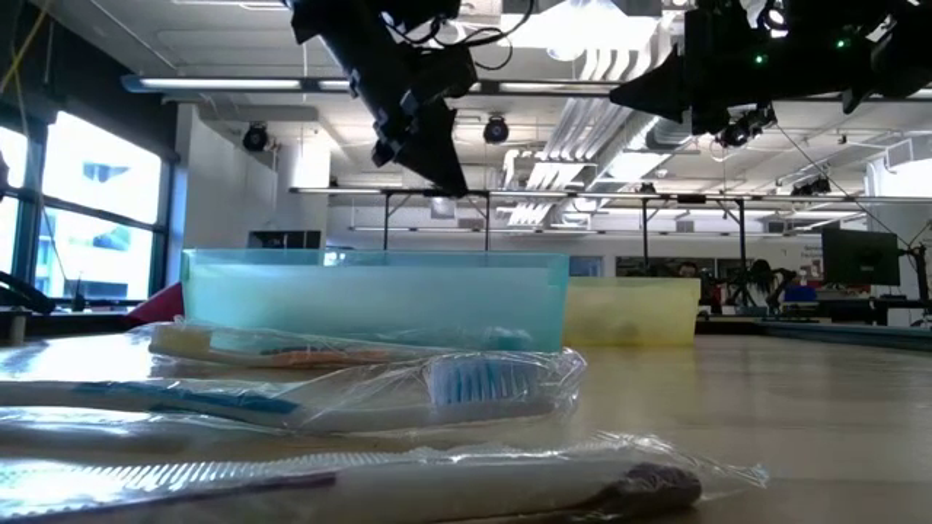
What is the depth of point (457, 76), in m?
0.372
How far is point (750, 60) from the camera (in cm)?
42.7
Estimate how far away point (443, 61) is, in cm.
36.9
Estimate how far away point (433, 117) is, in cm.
42.4
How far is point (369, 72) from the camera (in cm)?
42.1
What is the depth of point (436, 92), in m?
0.364
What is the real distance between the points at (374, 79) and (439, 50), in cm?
6.9
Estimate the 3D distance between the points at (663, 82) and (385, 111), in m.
0.277
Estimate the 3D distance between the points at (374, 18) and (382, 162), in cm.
13.8
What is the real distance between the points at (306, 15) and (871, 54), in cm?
49.7
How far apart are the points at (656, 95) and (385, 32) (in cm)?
26.9
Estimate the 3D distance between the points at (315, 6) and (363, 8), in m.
0.041
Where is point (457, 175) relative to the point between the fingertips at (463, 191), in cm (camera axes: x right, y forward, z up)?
-0.6, -1.0, 1.4
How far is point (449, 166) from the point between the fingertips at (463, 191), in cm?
3.0
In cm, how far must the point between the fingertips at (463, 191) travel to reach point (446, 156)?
3.9
